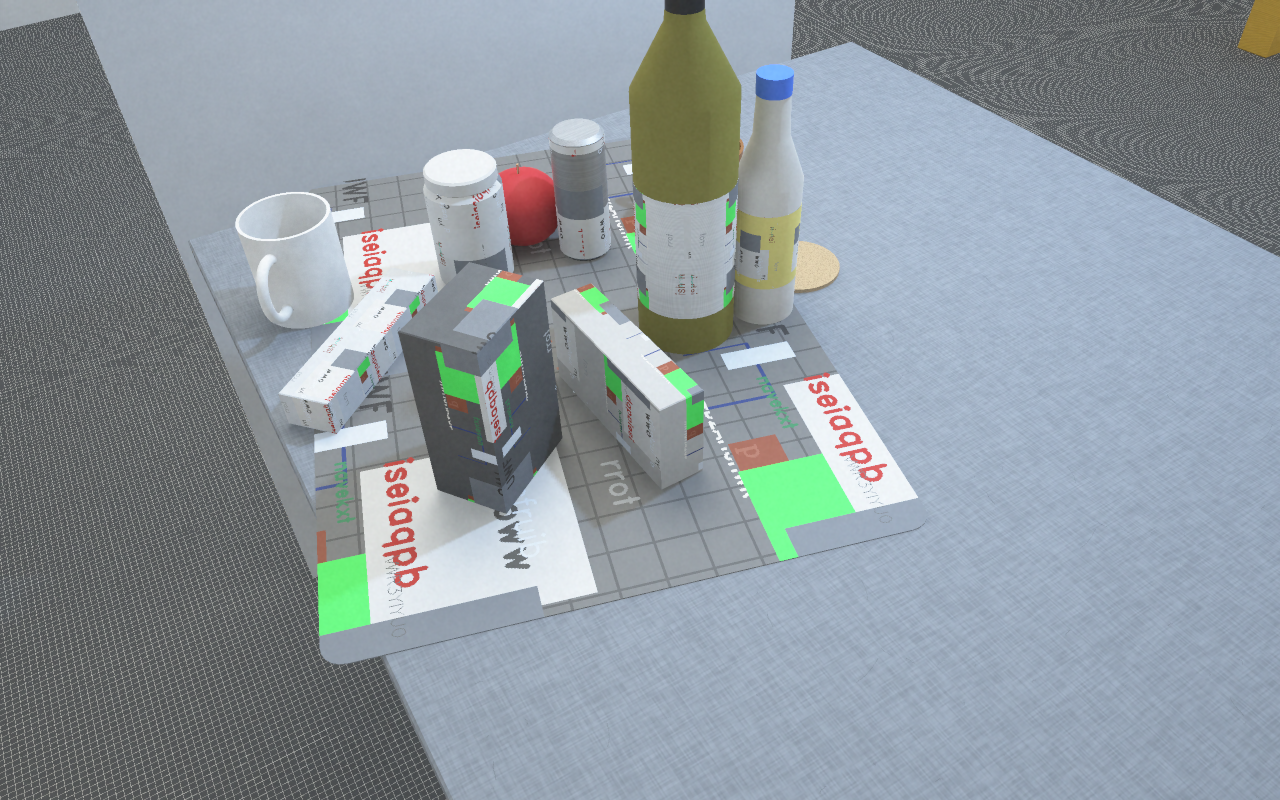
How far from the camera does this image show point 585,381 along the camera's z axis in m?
0.825

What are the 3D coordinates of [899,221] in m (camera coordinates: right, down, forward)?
(0.275, -0.189, 1.048)

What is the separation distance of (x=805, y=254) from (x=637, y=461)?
33.1 centimetres

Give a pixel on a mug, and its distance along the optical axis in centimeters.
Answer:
[295,262], 89.5 centimeters

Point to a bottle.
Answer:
(768,205)

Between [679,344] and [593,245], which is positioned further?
[593,245]

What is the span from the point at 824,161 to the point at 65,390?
5.505 ft

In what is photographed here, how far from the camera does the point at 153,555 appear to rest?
1.702m

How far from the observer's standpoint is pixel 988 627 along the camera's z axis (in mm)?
669

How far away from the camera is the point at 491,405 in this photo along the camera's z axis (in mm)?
689

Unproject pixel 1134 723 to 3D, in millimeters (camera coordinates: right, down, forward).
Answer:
(307, 201, 614)

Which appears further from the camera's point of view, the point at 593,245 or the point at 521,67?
the point at 521,67

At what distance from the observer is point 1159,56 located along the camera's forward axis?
10.006ft

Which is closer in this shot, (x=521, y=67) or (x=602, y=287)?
(x=602, y=287)

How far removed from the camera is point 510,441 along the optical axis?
73.1 cm

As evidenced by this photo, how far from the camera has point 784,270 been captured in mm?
887

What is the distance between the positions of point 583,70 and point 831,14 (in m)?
2.313

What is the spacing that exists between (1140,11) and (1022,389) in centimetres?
309.8

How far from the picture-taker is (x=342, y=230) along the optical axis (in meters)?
1.070
